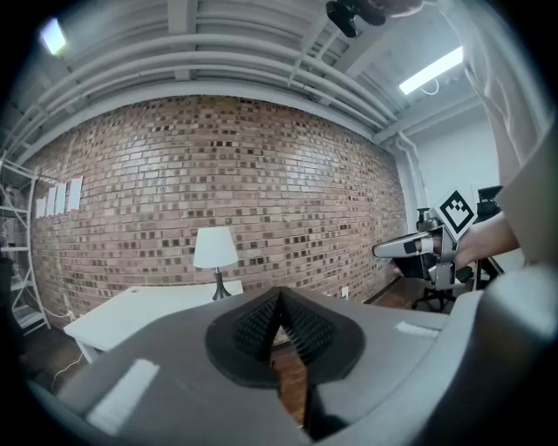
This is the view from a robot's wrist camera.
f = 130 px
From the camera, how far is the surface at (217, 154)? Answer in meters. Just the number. 0.879
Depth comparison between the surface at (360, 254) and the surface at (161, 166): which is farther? surface at (360, 254)
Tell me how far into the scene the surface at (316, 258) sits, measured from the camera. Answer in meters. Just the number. 1.119
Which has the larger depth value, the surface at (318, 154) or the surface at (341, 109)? surface at (341, 109)
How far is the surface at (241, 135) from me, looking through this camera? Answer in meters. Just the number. 0.959
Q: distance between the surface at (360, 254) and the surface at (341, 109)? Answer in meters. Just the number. 2.068
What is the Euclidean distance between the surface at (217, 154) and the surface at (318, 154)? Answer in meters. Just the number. 0.958
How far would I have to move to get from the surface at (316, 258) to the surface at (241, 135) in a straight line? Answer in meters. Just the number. 1.239
